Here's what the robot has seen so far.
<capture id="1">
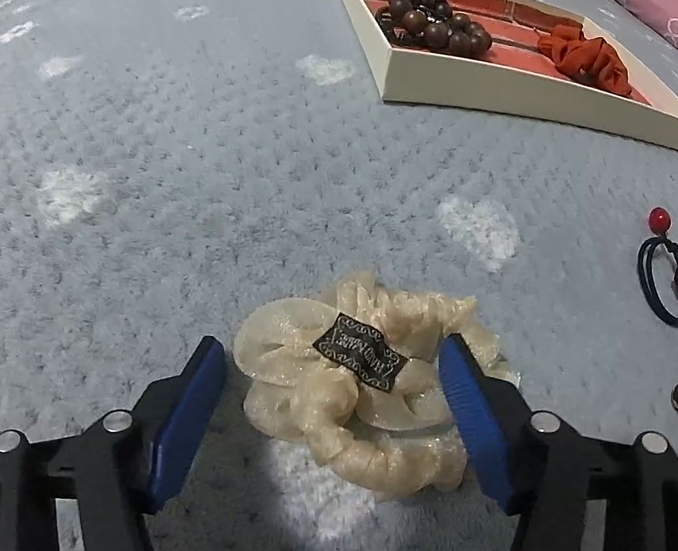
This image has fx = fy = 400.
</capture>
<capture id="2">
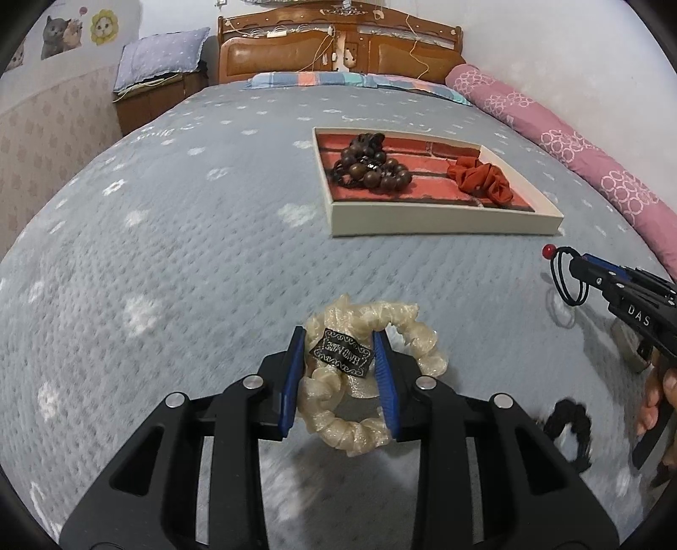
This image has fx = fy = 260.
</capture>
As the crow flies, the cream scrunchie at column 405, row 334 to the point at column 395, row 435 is 2.2 inches.
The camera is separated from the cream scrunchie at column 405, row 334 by 4.4 inches.
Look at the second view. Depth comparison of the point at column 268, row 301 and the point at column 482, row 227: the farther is the point at column 482, row 227.
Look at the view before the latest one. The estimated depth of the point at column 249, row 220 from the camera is 6.2 inches.
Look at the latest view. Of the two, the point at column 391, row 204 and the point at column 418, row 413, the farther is the point at column 391, row 204.
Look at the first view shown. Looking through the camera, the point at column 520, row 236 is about 6.9 inches away.
